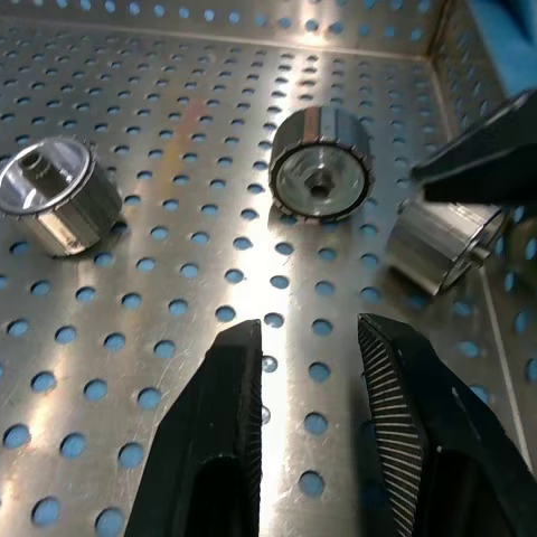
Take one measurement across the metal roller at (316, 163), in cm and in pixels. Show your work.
Real size: about 3.6 cm
Edge pixels: (271, 163), (370, 163)
Size in the image = 370 - 271 = 99 px
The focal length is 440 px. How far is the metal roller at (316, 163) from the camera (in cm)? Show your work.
Depth = focal length * real size / size in the image = 440 * 3.6 / 99 = 16.0 cm
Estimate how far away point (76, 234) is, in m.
0.153
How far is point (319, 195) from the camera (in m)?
0.172
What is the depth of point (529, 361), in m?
0.135
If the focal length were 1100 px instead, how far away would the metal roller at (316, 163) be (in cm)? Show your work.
Depth = focal length * real size / size in the image = 1100 * 3.6 / 99 = 40.0 cm
